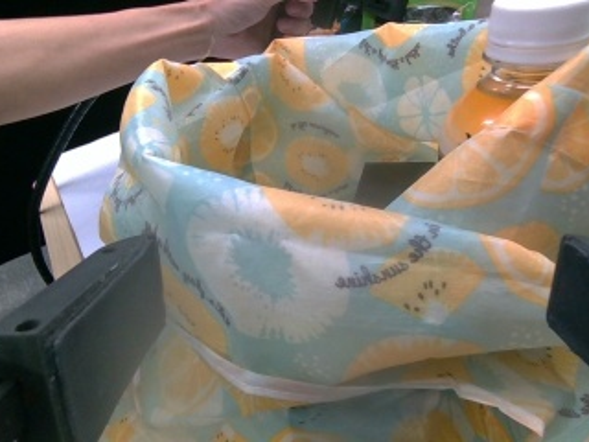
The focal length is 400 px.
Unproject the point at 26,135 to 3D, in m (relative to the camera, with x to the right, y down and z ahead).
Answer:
(-0.869, -0.279, 1.346)

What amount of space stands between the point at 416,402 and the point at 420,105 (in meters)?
0.150

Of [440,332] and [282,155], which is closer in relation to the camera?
[440,332]

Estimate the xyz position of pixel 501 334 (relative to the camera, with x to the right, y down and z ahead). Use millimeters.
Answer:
(57, 31, 106)

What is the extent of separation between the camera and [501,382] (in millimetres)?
121

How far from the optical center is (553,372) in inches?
4.78

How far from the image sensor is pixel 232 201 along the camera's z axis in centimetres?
11.1

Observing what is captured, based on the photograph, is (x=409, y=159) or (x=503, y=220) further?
(x=409, y=159)

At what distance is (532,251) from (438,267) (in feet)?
0.094

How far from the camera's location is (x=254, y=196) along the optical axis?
11.1 centimetres

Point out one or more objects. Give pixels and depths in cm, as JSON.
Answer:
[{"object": "bottle", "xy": [516, 63], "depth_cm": 12.1}, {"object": "cloth bag", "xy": [370, 277], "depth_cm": 10.6}]

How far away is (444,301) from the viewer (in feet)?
0.344

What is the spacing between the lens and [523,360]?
0.400ft

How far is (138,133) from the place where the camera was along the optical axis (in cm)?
13.8

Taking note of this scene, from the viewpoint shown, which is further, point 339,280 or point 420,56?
point 420,56

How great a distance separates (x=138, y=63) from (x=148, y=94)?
0.245 metres

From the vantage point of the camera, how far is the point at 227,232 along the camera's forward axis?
112mm

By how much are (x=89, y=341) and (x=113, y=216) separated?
118 millimetres
